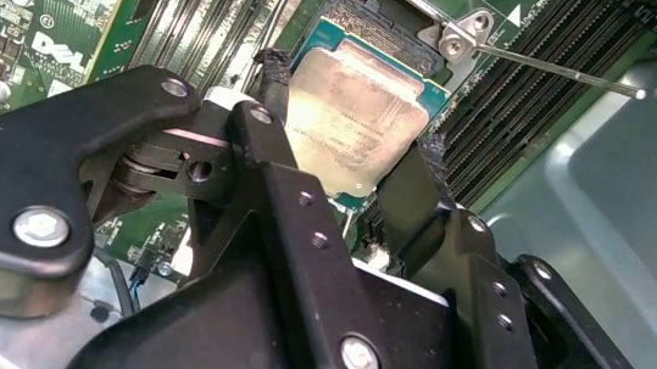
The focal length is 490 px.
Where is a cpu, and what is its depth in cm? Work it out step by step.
Pixel: (357, 111)
Opposite edges: (290, 78), (404, 153)
Size in the image = √((404 - 290)² + (153 - 78)²) = 136 px
Physical size ≈ 4.2 cm
Distance from the camera = focal length · physical size / size in the image = 490 · 4.2 / 136 = 15.1 cm
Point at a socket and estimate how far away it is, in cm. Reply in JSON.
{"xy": [388, 21], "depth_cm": 17.8}
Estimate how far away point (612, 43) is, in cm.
18.1
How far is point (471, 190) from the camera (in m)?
0.218
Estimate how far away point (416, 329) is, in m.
0.081
